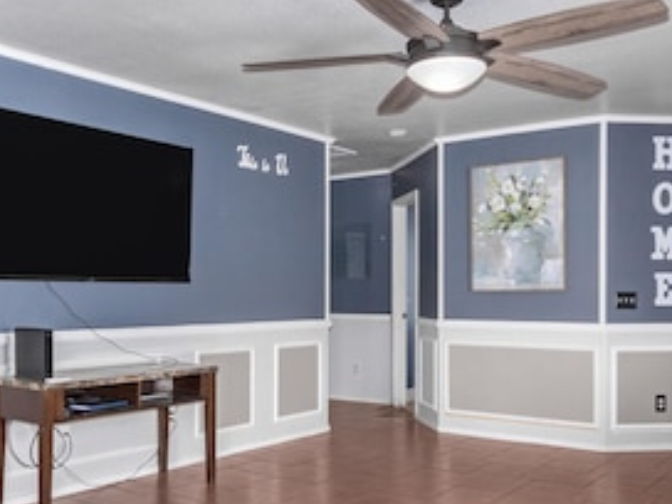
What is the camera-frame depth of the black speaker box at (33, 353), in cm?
373.8
